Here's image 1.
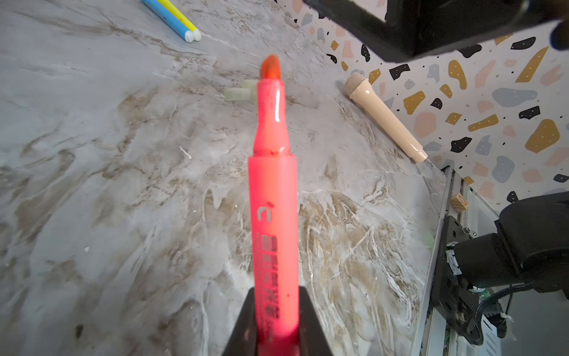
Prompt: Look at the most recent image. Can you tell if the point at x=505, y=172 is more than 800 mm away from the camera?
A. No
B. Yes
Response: A

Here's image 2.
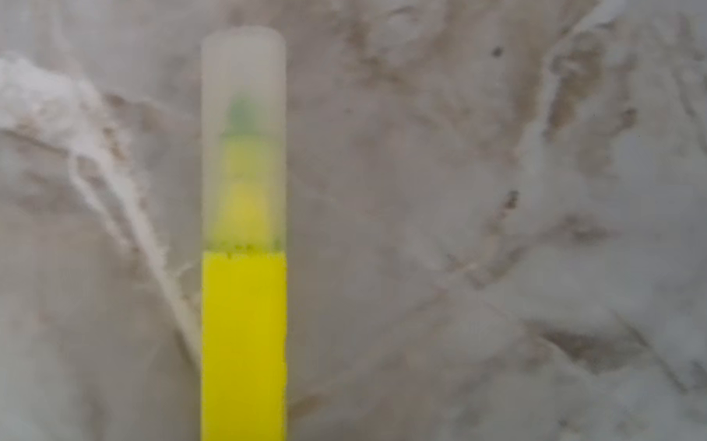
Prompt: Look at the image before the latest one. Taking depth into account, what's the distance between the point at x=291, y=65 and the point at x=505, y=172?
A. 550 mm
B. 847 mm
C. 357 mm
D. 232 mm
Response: A

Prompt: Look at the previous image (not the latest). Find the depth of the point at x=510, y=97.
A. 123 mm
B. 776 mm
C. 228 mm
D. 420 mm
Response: D

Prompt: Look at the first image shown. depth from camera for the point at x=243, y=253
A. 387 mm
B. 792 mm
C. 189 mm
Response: C

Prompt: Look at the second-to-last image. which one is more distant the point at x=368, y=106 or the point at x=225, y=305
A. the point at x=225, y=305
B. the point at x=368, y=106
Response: B

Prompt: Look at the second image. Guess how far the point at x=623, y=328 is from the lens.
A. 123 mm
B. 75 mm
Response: A

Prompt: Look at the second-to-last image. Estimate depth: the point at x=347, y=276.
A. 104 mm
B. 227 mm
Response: B

